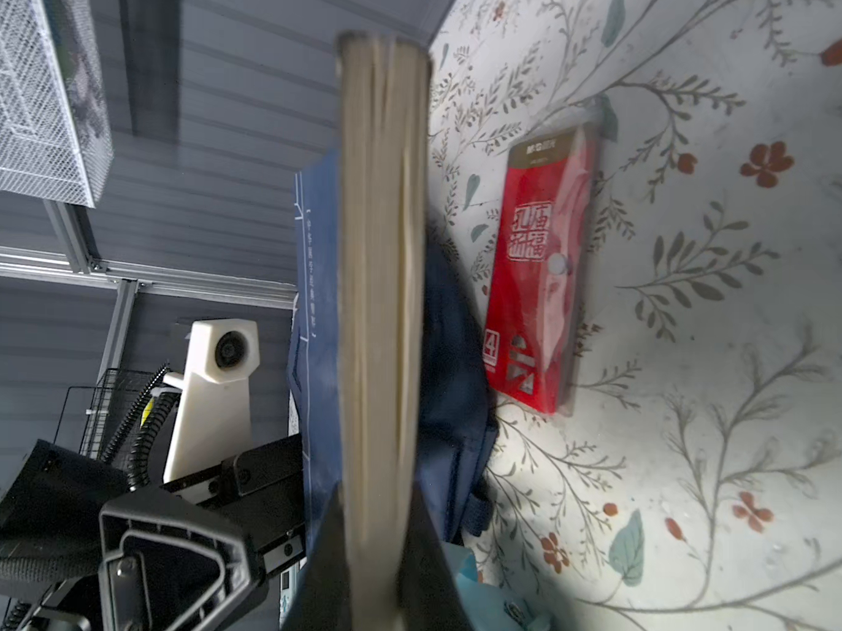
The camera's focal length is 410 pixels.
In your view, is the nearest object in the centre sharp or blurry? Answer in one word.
Blurry

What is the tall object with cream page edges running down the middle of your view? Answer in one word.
Book

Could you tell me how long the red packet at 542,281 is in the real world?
163 mm.

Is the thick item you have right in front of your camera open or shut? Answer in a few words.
It's shut.

